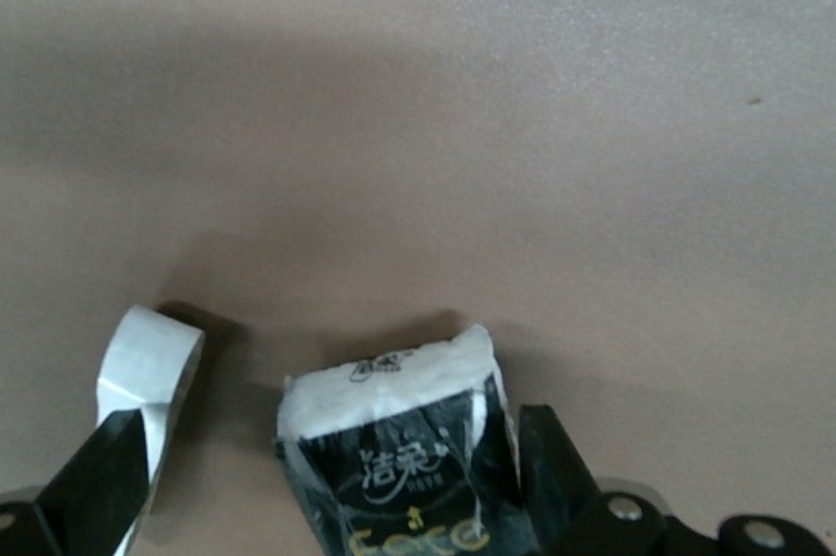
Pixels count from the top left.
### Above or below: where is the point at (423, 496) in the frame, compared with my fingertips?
The point at (423, 496) appears below the fingertips in the frame.

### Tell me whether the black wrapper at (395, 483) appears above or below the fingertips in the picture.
The black wrapper at (395, 483) appears below the fingertips in the picture.

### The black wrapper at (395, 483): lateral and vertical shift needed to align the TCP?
The move is 15 millimetres to the right and 1 millimetre down.

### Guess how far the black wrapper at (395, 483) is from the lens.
136 millimetres.

